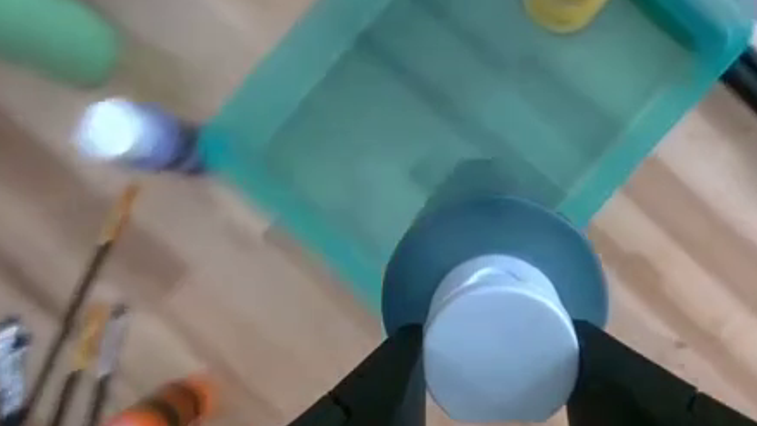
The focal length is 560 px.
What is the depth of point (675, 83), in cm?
35.3
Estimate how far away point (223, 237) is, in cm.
35.8
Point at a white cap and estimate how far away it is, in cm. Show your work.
Location: (499, 326)
Edge pixels: (425, 338), (576, 338)
Size in pixels = 576 - 425 = 151 px
Physical size: about 2.5 cm
Depth = focal length * physical size / size in pixels = 560 * 2.5 / 151 = 9.3 cm
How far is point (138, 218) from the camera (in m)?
0.36
